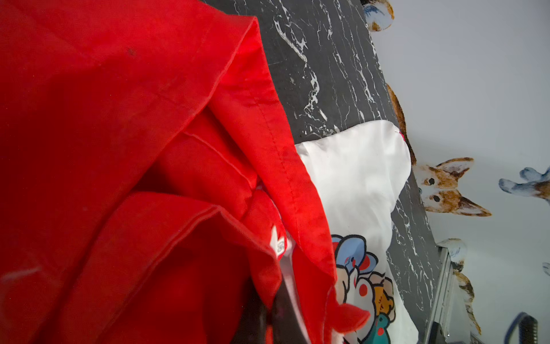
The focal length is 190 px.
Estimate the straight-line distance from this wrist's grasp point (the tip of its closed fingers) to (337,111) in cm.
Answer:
25.4

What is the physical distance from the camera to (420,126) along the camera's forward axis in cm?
45.9

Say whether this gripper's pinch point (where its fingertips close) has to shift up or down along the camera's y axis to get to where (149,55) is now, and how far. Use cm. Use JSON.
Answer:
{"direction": "up", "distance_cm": 11.0}

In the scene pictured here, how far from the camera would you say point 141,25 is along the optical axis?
0.108 m

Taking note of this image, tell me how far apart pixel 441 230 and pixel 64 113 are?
739mm

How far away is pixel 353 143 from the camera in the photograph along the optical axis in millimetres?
283

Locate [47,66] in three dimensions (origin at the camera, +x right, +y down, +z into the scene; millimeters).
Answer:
(-99, -42, 86)

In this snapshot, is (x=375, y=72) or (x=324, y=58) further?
(x=375, y=72)

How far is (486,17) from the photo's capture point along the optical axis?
329 millimetres

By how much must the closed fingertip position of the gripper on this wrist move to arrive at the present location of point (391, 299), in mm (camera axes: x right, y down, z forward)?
(146, 97, 135)

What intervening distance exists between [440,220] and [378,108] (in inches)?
14.58

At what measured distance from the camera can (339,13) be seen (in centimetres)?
33.3

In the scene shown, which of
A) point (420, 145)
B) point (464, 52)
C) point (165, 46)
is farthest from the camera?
point (420, 145)

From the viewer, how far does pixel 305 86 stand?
0.252 m

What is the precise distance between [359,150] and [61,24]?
30.6cm

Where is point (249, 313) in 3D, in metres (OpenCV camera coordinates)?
(-0.007, 0.047, 0.066)

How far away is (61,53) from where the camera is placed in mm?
89

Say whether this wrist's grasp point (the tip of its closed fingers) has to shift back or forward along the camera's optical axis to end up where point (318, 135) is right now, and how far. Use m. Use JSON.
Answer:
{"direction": "forward", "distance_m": 0.159}

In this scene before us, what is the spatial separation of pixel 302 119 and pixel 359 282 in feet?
0.620

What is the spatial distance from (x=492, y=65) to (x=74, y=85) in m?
0.576

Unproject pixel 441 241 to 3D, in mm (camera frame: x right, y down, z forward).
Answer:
(480, 192, 537)

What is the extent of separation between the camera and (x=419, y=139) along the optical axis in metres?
0.471

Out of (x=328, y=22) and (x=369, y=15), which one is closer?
(x=328, y=22)

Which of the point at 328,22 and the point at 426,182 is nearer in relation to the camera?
the point at 328,22

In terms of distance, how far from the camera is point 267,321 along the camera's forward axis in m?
0.068

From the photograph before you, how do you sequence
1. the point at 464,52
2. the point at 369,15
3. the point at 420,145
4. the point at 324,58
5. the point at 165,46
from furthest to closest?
the point at 420,145, the point at 369,15, the point at 464,52, the point at 324,58, the point at 165,46

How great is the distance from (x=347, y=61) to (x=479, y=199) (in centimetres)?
44.1
